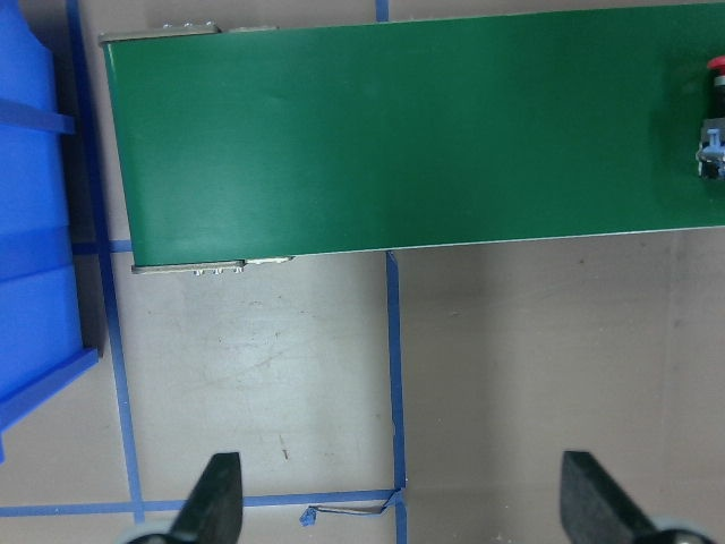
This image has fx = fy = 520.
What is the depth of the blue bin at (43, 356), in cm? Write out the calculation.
True span ≈ 25.4 cm
Edge pixels: (48, 51), (48, 397)
Span in pixels = 397 - 51 = 346 px
Distance = focal length * true span / span in pixels = 520 * 25.4 / 346 = 38.2 cm
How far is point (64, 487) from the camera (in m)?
0.47
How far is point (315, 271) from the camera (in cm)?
43.9
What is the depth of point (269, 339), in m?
0.45
